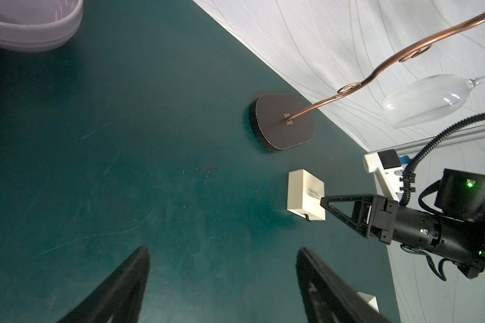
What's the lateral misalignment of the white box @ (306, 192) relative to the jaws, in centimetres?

16.4 centimetres to the right

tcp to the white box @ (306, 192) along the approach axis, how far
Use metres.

0.229 metres

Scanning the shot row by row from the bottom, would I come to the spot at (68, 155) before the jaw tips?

no

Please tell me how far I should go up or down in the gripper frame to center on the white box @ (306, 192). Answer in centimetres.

13.5 centimetres down

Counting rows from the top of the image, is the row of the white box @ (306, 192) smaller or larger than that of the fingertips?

smaller

